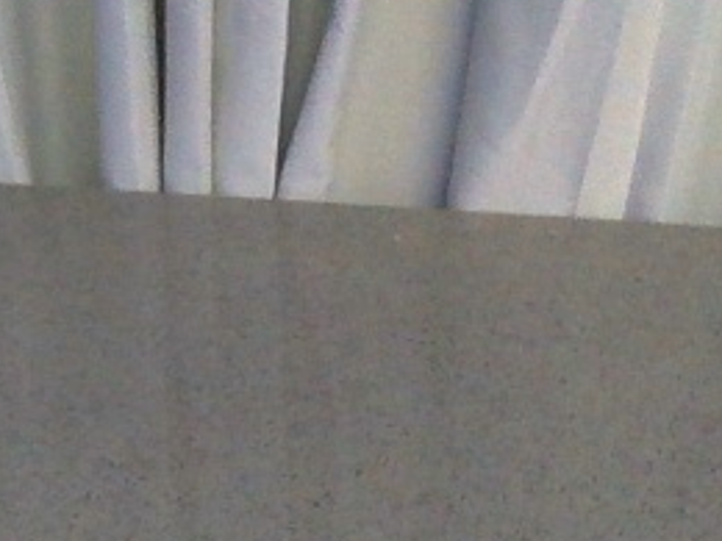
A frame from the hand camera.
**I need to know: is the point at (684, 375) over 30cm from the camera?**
Yes

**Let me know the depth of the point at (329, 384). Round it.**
Approx. 51cm

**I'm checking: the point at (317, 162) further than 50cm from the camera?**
Yes

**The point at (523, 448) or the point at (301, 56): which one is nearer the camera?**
The point at (523, 448)

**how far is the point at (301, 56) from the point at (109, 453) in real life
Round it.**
Approx. 27cm

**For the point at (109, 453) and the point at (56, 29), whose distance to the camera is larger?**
The point at (56, 29)

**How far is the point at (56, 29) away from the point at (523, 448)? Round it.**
Approx. 37cm

